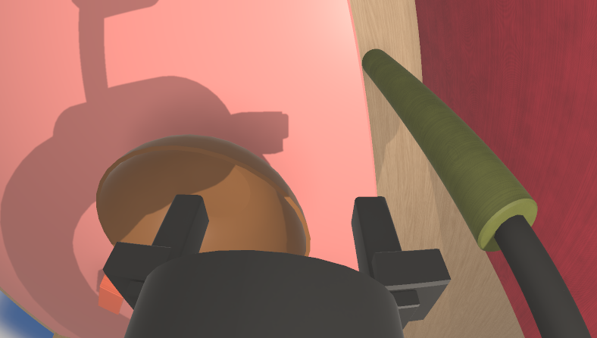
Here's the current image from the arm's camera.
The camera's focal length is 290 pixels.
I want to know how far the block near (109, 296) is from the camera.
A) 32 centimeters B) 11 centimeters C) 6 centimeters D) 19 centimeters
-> A
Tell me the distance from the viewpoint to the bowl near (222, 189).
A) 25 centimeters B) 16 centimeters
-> A
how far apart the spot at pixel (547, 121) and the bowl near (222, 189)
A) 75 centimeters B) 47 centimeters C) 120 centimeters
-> B
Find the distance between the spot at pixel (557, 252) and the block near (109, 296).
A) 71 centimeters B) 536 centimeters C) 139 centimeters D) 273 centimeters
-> A
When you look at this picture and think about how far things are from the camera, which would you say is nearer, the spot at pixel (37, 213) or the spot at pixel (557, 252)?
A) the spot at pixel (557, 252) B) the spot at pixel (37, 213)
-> B
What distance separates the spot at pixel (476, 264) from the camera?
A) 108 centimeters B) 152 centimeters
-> B
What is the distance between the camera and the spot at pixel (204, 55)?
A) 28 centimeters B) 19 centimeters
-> B
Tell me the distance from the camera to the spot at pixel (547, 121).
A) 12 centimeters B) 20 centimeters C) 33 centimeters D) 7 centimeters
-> C
